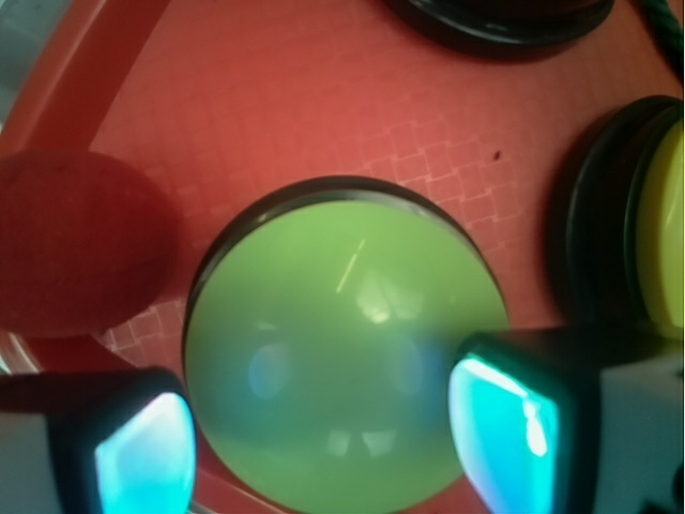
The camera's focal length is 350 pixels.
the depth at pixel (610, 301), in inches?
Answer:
I'd estimate 3 in.
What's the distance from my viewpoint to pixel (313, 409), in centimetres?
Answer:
Roughly 7 cm.
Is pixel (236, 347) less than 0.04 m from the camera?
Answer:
No.
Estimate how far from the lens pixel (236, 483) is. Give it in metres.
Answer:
Looks like 0.09 m.
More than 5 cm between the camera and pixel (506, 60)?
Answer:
Yes.
